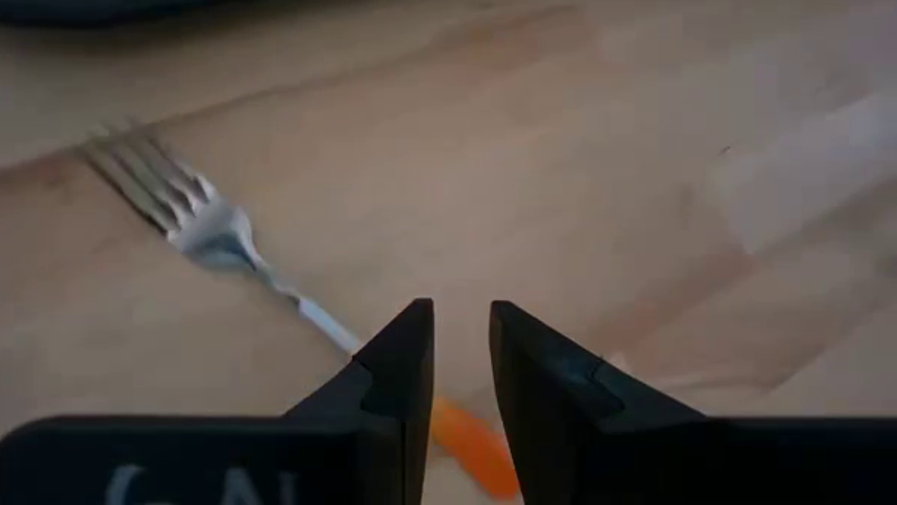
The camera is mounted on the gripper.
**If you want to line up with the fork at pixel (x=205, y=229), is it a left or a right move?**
left

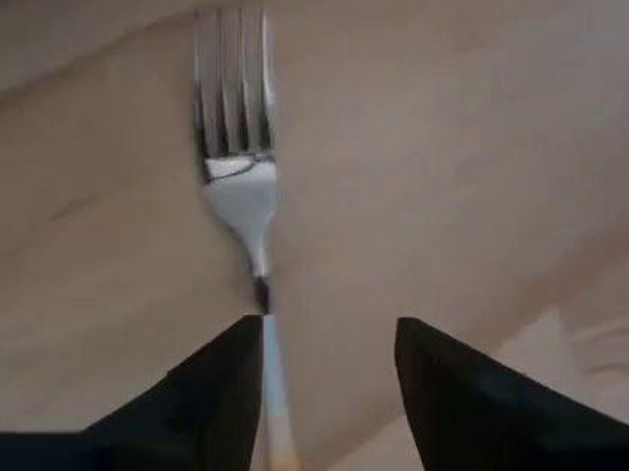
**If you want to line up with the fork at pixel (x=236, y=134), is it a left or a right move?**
left

